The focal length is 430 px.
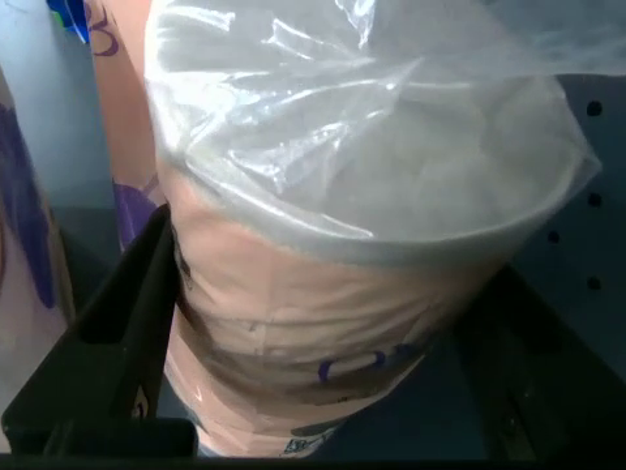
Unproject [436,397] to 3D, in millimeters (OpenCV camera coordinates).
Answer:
(60, 81, 222)

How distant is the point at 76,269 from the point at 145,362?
18.8 centimetres

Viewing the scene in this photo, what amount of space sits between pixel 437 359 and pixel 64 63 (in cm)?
35.8

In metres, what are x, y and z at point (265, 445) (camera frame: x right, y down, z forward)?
(-0.015, 0.064, 0.129)

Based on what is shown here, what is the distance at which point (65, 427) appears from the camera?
0.06 m

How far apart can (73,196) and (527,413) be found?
274 mm

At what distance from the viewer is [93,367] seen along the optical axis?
71 millimetres

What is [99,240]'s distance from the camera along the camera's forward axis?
25.1 cm

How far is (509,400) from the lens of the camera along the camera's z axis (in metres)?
0.09

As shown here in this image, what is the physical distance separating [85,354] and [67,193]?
0.764 feet

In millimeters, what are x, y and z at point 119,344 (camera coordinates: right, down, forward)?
(-36, 20, 76)

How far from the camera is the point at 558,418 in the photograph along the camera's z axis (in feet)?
0.24

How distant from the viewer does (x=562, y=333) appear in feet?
0.29

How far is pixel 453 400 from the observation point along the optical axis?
0.735 ft

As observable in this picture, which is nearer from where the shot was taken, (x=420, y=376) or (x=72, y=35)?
(x=420, y=376)

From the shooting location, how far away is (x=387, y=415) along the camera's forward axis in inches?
8.42

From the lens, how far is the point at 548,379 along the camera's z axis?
0.08 m
